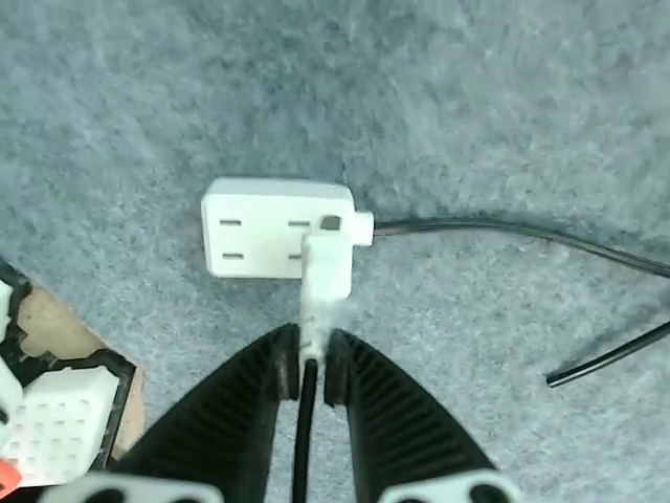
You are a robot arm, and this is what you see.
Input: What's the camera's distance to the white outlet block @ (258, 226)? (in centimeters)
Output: 15.0 cm
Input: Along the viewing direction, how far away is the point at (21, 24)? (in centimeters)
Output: 14.2 cm
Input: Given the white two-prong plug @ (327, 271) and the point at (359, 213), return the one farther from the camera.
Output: the point at (359, 213)
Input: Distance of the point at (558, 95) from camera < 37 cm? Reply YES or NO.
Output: YES
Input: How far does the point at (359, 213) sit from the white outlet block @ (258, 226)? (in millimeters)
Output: 34 mm
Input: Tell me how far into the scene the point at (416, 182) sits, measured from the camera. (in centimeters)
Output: 16.4 cm
